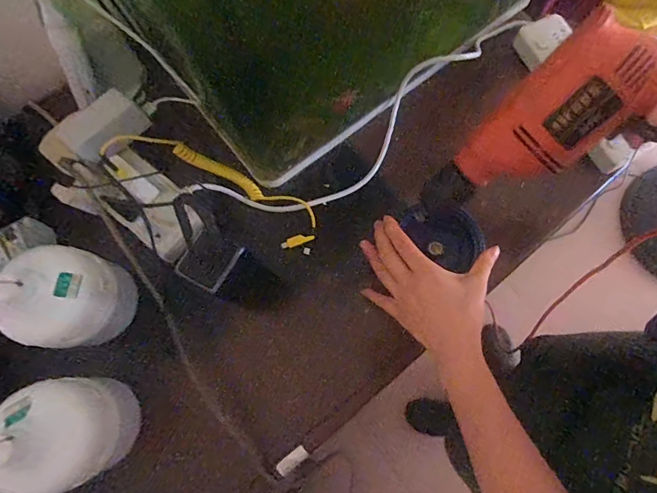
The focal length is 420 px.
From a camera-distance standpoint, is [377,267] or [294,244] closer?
[377,267]

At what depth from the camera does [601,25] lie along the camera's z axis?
285 millimetres

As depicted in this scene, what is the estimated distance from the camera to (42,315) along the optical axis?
1.383 feet

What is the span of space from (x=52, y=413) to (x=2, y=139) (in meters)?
0.324

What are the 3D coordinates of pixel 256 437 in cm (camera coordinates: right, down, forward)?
(-8.0, 22.0, 49.1)

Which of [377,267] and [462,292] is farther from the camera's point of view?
[377,267]

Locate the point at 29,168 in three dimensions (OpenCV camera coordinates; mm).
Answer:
(-349, -92, 532)

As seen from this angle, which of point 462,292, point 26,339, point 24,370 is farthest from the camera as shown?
point 24,370

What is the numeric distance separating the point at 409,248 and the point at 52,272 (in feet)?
1.127

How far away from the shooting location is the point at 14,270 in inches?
16.08

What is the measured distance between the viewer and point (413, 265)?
408mm

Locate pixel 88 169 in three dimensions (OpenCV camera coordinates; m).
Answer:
(-0.267, -0.086, 0.501)

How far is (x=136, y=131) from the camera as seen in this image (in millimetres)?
517

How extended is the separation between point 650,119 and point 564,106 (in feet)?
0.220

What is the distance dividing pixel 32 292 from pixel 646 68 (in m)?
0.544

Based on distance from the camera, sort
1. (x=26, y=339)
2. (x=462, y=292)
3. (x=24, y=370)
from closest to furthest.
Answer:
(x=462, y=292)
(x=26, y=339)
(x=24, y=370)

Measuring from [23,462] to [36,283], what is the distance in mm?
153

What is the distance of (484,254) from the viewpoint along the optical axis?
415 mm

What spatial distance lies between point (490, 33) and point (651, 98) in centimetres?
36.6

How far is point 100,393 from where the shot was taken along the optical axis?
0.437m

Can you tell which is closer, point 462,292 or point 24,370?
point 462,292

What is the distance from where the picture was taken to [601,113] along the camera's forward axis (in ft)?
0.975

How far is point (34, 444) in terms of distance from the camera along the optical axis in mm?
391
